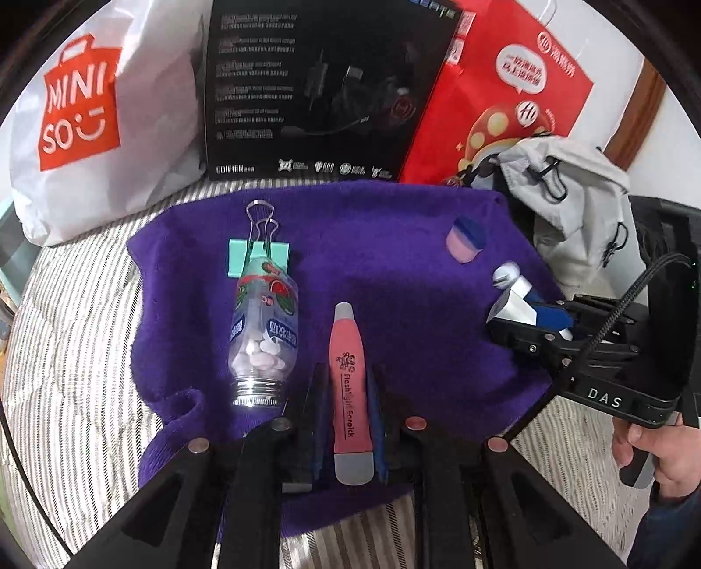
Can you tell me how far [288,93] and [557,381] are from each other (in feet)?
0.932

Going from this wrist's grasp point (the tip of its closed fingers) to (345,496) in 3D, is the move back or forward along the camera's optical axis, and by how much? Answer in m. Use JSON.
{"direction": "back", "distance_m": 0.032}

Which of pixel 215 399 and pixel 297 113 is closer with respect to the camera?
pixel 215 399

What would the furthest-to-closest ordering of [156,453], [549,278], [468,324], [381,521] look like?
[549,278] → [468,324] → [381,521] → [156,453]

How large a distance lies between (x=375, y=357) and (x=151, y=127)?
0.241 m

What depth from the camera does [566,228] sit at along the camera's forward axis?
0.211 m

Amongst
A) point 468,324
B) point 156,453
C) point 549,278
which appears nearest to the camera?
point 156,453

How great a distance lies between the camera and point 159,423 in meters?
0.118

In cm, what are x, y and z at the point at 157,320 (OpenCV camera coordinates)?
(-9.9, 0.9, 11.6)

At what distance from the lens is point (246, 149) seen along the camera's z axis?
8.43 inches

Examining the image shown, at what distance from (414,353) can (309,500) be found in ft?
0.370

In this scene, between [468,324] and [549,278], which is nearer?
[468,324]

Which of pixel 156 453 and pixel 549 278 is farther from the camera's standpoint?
pixel 549 278

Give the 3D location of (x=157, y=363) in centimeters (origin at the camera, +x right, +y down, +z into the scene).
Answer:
(-9.0, 2.9, 10.3)

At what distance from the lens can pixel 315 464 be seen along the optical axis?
65 mm

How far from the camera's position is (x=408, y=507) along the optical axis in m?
0.121

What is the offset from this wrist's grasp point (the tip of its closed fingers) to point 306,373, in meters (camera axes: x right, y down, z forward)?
(-0.023, 0.005, 0.020)

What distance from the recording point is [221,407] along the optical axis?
0.414ft

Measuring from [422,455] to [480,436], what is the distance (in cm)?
11.9

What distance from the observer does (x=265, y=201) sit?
187 mm

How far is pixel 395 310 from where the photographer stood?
0.188 metres

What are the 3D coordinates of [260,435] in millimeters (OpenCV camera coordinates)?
(-25, 39, 69)

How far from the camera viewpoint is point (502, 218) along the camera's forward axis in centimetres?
25.4

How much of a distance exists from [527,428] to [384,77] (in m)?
0.319

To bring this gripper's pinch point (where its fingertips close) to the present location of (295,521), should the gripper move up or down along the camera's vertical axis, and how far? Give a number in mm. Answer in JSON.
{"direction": "down", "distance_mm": 56}

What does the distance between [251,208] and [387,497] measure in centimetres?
20.4

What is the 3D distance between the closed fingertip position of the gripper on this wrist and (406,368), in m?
0.053
